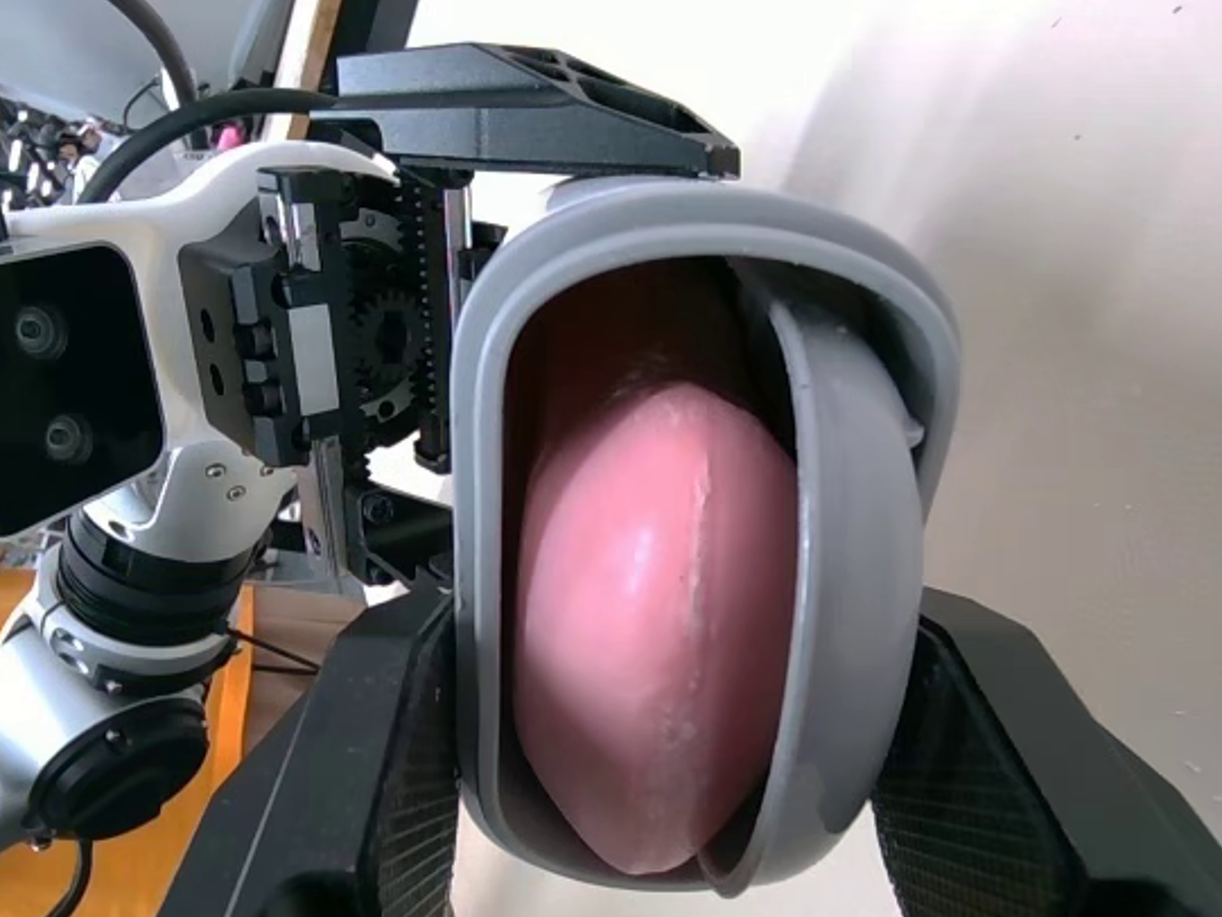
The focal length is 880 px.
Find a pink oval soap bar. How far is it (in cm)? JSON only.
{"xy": [660, 516], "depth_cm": 6.4}
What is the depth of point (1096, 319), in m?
0.131
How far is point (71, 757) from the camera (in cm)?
27.5
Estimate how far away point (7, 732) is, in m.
0.280
